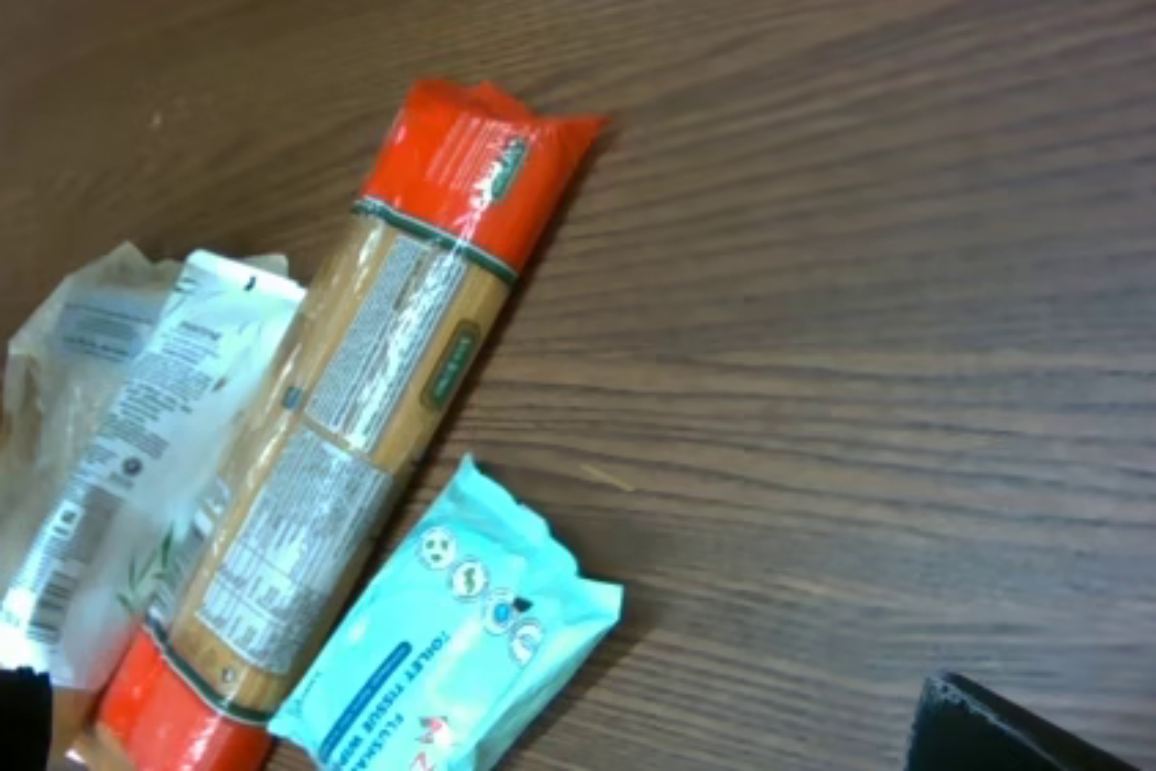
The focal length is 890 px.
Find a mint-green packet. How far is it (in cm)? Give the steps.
Location: (476, 621)
Opposite edges: (350, 612), (515, 740)
Span in the image = sqrt((515 - 350)^2 + (740 - 612)^2) = 209 px
Actual span ≈ 6.7 cm
Distance from the camera = focal length * actual span / span in the image = 890 * 6.7 / 209 = 28.5 cm
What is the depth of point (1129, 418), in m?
0.23
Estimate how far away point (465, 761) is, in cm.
26.3
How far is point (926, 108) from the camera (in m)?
0.28
